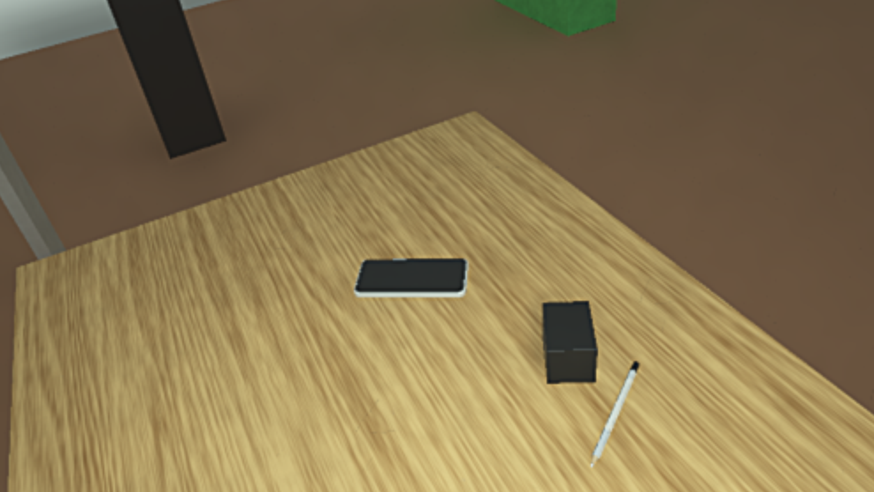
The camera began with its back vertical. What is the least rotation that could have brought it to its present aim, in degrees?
38

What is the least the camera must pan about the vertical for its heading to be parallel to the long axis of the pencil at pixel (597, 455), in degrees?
34

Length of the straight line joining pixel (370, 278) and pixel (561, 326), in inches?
11

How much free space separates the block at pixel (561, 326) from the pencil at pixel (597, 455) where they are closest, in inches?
1

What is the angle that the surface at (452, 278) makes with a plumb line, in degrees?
90

